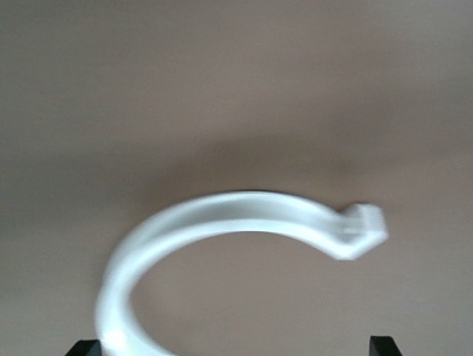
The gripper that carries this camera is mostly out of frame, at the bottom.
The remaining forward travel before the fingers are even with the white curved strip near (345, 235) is 9.1 cm.
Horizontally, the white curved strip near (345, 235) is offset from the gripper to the right.
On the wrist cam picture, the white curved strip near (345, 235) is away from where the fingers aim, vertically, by 2.1 cm up.
